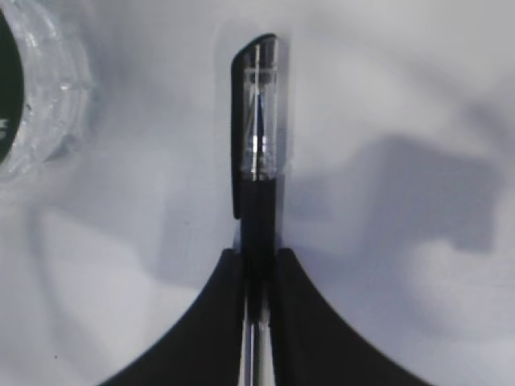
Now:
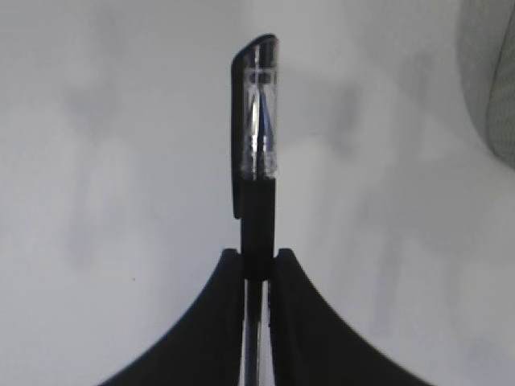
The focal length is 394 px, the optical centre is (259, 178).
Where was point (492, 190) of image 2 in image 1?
out of view
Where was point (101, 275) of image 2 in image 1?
out of view
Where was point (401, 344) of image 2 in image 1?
out of view
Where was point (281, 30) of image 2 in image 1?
out of view
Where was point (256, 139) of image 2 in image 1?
moved
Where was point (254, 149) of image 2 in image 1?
moved
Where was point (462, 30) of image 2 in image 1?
out of view
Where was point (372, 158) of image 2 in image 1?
out of view
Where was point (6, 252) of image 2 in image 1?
out of view
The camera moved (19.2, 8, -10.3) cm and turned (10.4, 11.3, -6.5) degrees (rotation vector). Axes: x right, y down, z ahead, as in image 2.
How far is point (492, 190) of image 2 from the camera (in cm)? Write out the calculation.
In image 1: out of view, so can't triangulate
Depth by eye ~ 23.0 cm
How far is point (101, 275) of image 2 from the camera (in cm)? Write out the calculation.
In image 1: out of view, so can't triangulate
Depth by eye ~ 22.4 cm
